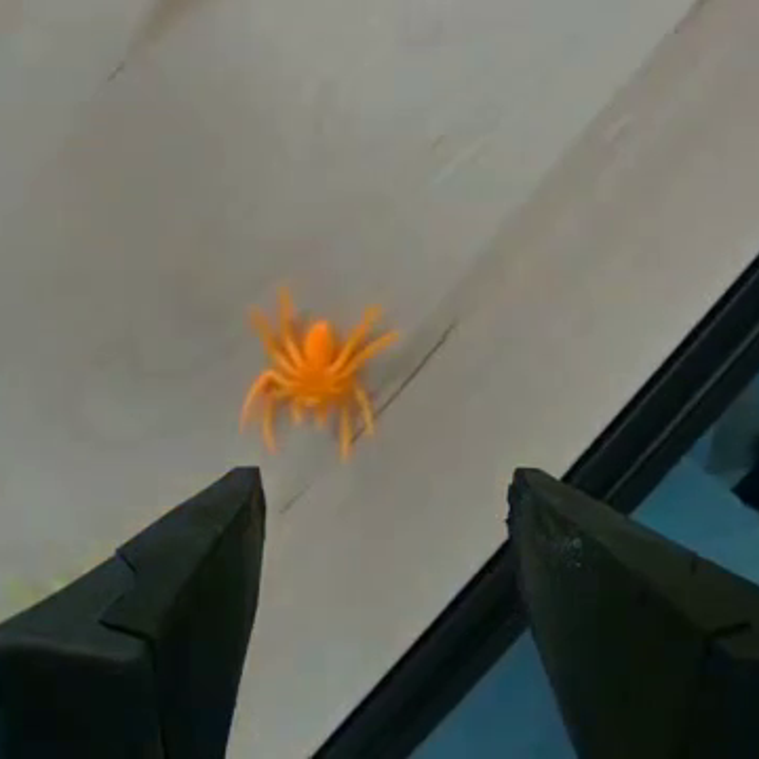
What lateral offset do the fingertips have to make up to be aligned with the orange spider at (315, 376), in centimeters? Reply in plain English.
Should be 1.3 centimeters to the left.
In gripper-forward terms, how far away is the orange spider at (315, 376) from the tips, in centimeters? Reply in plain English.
3.2 centimeters along the approach axis.
